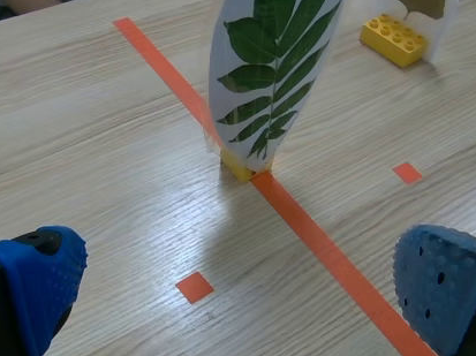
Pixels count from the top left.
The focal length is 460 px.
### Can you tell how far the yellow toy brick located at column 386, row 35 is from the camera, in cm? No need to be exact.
48 centimetres

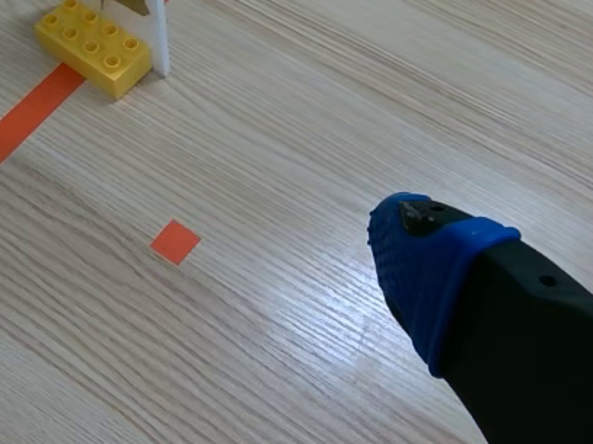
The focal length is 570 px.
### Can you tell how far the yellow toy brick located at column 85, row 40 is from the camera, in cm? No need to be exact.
34 centimetres

